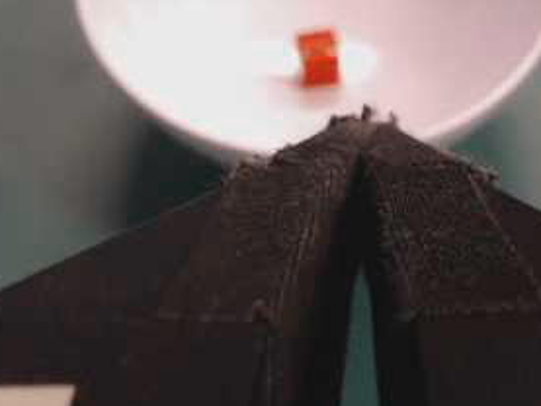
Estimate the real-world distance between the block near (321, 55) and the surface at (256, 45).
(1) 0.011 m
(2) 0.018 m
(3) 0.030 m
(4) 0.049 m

3

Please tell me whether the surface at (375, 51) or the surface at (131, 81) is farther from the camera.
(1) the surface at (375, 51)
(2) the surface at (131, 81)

1

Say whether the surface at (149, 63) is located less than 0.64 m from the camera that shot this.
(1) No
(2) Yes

2

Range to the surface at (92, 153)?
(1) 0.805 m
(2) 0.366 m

2

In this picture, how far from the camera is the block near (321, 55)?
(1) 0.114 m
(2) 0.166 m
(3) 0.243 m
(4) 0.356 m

4

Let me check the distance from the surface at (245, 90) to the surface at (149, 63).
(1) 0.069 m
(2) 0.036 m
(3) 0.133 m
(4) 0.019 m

2

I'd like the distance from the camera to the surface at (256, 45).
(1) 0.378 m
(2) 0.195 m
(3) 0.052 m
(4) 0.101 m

1

